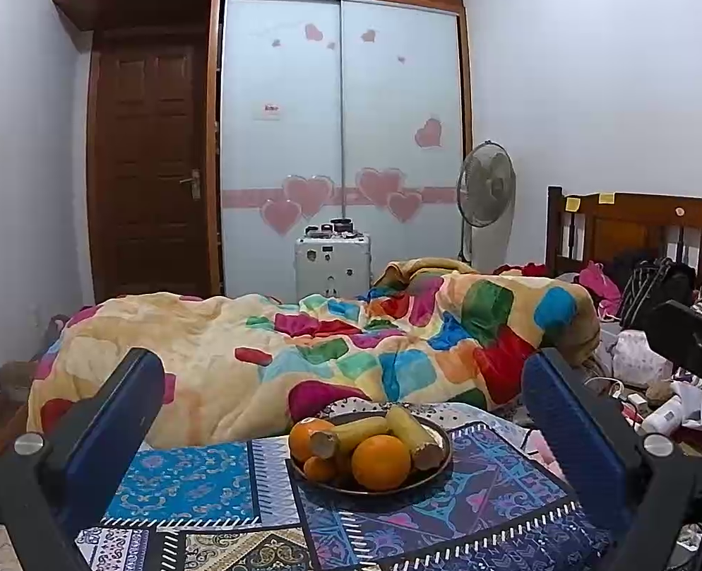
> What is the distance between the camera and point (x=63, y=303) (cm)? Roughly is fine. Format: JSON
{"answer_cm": 227}
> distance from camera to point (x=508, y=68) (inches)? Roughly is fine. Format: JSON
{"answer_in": 80}
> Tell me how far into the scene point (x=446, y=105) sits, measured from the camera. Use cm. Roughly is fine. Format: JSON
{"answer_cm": 242}
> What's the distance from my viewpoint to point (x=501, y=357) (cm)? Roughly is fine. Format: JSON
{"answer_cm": 89}
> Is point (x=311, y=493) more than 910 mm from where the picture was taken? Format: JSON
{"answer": false}
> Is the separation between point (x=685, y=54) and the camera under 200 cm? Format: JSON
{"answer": true}
